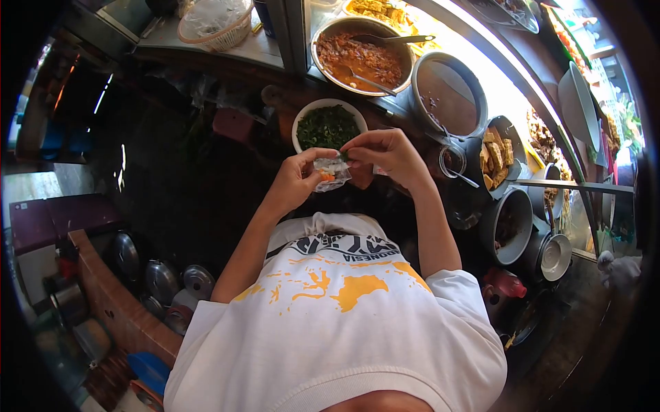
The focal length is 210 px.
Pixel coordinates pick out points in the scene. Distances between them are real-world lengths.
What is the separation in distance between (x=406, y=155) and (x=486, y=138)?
1.257 ft

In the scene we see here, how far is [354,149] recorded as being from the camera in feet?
0.986

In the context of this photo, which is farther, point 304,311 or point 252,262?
point 252,262

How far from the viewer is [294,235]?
0.411 metres

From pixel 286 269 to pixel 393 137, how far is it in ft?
0.734

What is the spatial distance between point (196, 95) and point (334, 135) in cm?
90.1

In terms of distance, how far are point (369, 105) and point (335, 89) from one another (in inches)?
3.84

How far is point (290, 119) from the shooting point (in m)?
0.470

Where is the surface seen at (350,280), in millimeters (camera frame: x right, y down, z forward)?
(26, 91, 228)

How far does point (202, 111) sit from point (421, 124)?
135.4 centimetres

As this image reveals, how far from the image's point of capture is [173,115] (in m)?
1.217

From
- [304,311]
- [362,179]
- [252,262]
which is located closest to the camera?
[304,311]

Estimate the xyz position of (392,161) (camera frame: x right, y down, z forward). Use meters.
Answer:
(0.089, -0.055, 0.280)

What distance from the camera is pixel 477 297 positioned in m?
0.254

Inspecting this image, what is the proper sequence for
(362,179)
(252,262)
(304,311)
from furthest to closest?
(362,179)
(252,262)
(304,311)

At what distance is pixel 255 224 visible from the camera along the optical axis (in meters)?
0.299

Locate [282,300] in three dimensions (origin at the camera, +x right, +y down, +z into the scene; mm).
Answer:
(-45, 98, 190)

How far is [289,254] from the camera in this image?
0.893 ft

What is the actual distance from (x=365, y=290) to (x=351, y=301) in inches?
0.87

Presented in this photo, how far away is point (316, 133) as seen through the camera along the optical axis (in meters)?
0.424

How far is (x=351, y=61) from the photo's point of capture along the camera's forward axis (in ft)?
1.378

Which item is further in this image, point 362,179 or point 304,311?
point 362,179
